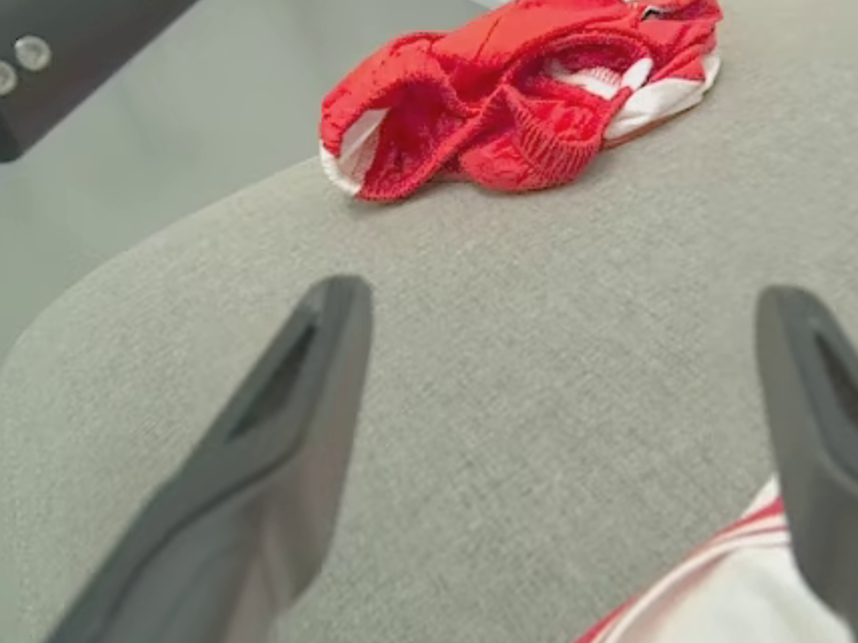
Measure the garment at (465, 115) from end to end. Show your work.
True size ≈ 18.6 cm
Edges: (322, 164), (714, 31)
Size in pixels = √((714 − 322)² + (164 − 31)²) = 414 px
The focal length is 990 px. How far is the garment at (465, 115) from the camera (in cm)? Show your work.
Distance = focal length × true size ÷ size in pixels = 990 × 18.6 ÷ 414 = 44.5 cm
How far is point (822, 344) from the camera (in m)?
0.096
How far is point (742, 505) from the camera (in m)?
0.242
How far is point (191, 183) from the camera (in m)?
1.555
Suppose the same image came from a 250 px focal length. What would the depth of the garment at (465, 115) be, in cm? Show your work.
Distance = focal length × true size ÷ size in pixels = 250 × 18.6 ÷ 414 = 11.2 cm
